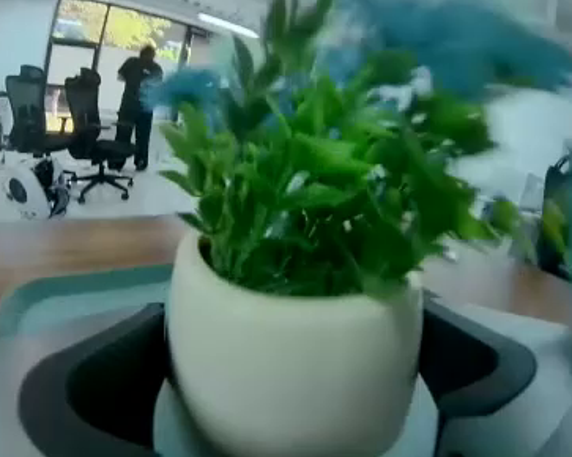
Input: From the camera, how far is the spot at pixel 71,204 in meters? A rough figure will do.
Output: By my estimate, the spot at pixel 71,204 is 1.6 m from the camera.
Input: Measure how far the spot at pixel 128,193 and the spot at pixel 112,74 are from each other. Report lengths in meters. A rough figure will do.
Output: The 3D distance between the spot at pixel 128,193 and the spot at pixel 112,74 comes to 3.3 m.
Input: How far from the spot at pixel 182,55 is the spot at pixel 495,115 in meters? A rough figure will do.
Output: The estimated distance from the spot at pixel 182,55 to the spot at pixel 495,115 is 5.4 m.
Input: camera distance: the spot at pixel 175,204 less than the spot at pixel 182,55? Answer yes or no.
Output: Yes.
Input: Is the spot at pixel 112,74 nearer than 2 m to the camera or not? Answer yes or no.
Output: No.
